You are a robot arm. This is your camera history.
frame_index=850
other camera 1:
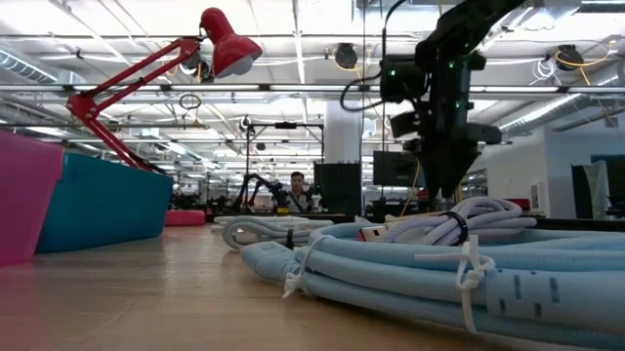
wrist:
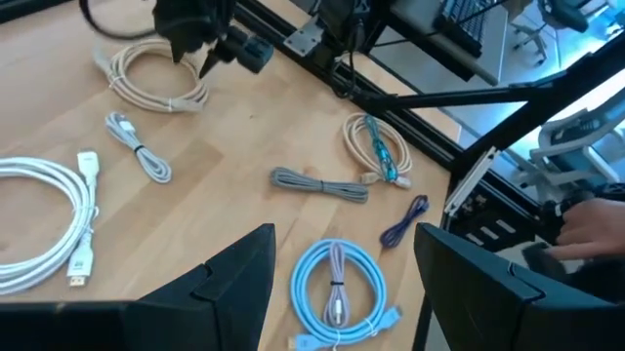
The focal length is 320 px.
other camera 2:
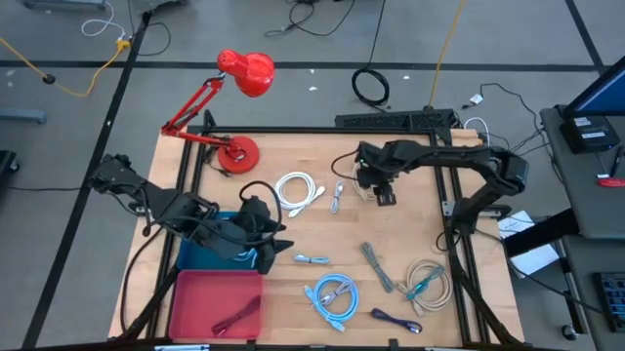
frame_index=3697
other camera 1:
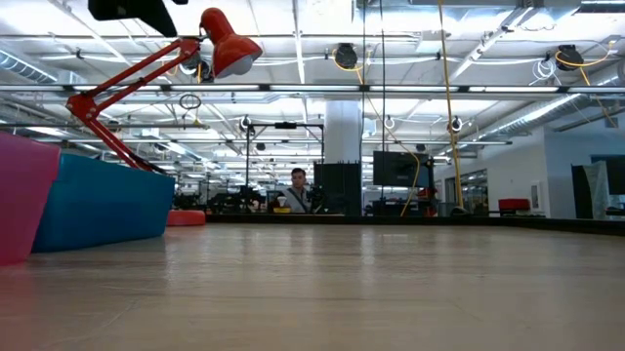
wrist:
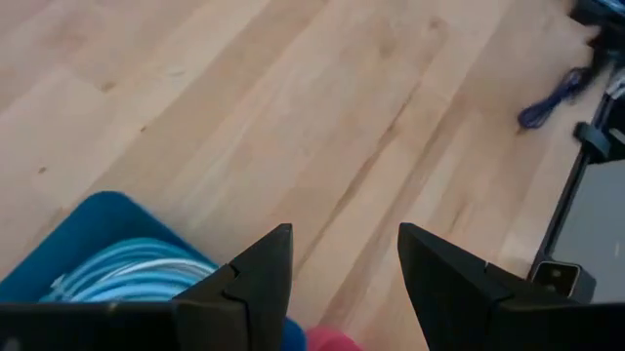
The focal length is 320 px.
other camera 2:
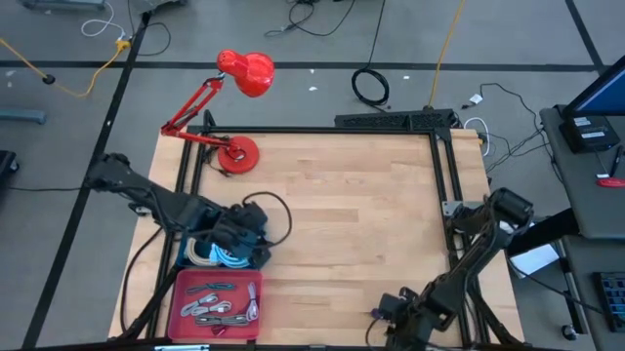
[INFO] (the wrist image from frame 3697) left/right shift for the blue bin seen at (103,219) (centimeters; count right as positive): -17
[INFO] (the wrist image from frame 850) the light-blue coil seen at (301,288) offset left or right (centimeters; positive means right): -3
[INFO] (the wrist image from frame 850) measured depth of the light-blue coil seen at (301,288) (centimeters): 40
